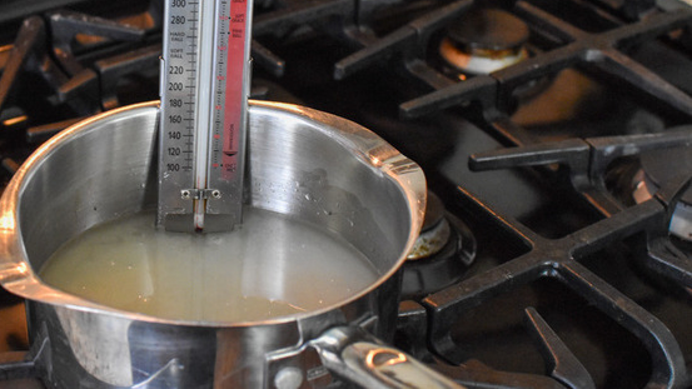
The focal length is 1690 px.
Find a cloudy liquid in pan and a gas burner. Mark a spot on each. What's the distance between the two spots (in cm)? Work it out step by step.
Cloudy liquid in pan: at (210, 269), depth ≈ 81.4 cm
Gas burner: at (438, 252), depth ≈ 87.5 cm
Gap across the image ≈ 11.8 cm
Depth gap = 87.5 - 81.4 = 6.1 cm
Distance = √(gap across the image² + depth gap²) = √(11.8² + 6.1²) = 13.3 cm
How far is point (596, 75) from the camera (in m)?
1.050
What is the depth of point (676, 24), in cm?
104.7
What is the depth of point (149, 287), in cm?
79.9
